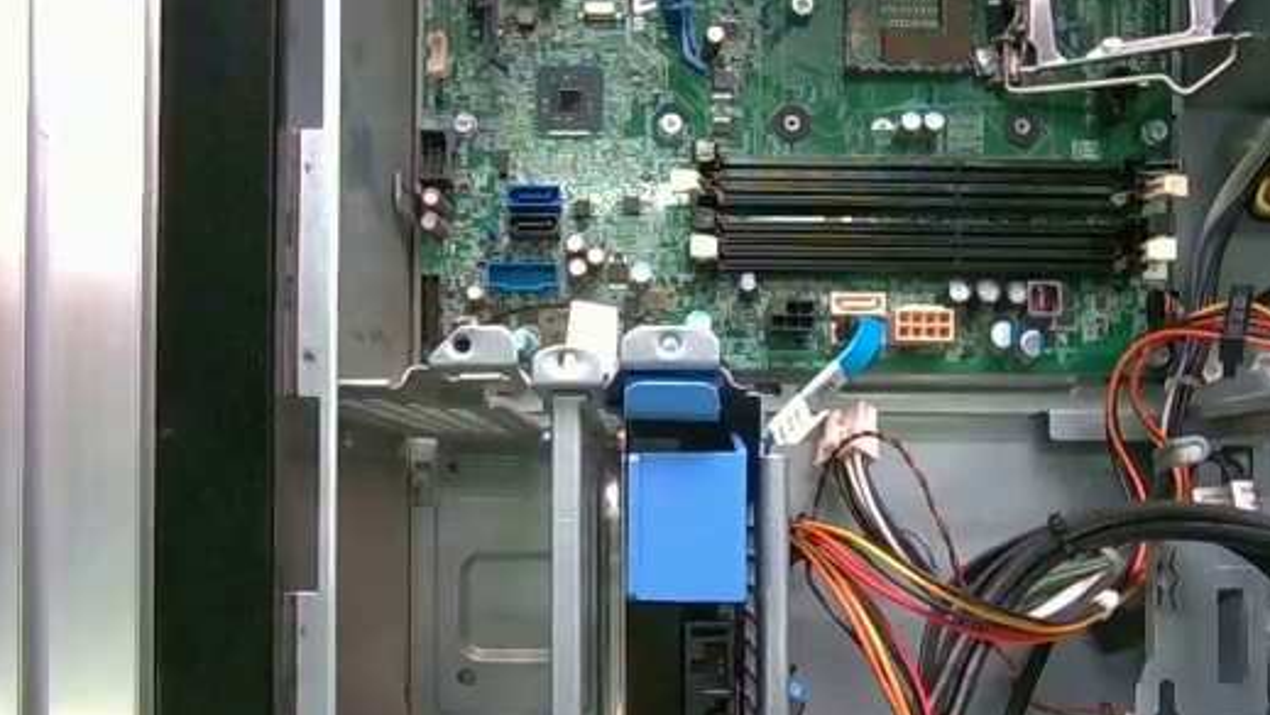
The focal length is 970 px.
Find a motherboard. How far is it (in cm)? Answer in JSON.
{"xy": [718, 106], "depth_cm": 31.5}
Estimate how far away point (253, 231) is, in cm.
15.5
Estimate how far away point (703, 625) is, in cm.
17.6
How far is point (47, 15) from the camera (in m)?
0.329
